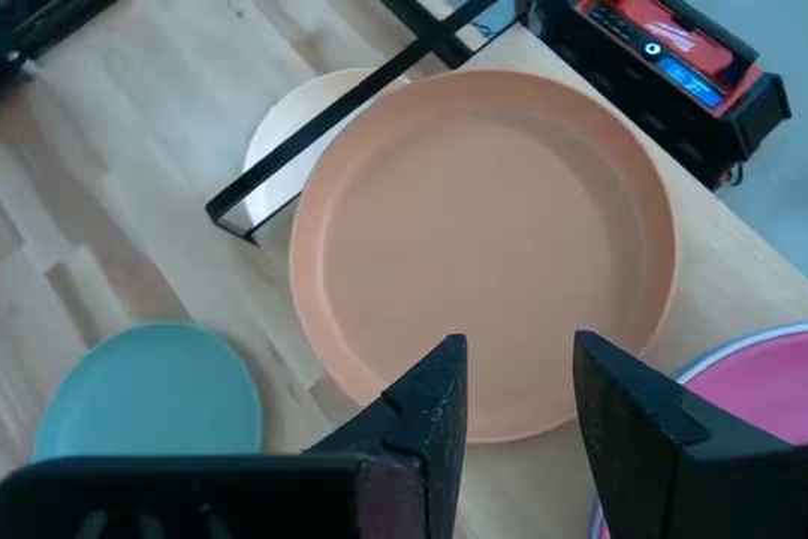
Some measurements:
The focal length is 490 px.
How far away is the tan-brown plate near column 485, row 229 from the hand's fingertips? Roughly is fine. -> 15 centimeters
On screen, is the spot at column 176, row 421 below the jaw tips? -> yes
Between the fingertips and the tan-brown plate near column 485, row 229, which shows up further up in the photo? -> the tan-brown plate near column 485, row 229
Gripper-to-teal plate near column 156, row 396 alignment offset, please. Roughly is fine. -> left 28 centimeters / down 18 centimeters
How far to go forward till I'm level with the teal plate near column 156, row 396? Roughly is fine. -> 24 centimeters
